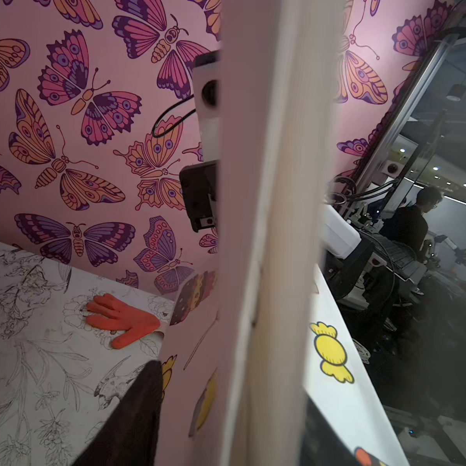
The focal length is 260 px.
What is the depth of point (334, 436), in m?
0.062
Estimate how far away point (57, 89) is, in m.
0.610
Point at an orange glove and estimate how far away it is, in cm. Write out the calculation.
Pixel: (115, 316)
Edge pixels: (95, 296), (140, 338)
Span in pixels = sqrt((140 - 95)^2 + (338 - 296)^2) = 62 px
Physical span ≈ 15.0 cm
Distance = focal length * physical span / span in pixels = 260 * 15.0 / 62 = 62.9 cm
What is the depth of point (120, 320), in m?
0.627
